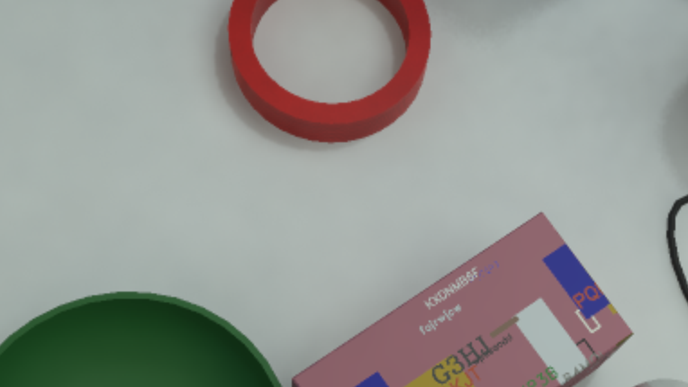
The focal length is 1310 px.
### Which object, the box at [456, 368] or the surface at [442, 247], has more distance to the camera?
the surface at [442, 247]

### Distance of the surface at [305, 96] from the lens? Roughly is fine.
66 cm

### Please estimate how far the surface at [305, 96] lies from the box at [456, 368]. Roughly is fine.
18 cm

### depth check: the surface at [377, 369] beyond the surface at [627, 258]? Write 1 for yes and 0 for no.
0

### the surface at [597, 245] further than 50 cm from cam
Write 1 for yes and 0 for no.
1

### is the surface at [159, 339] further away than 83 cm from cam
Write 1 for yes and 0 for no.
0

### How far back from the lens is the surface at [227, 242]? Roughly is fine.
63 cm

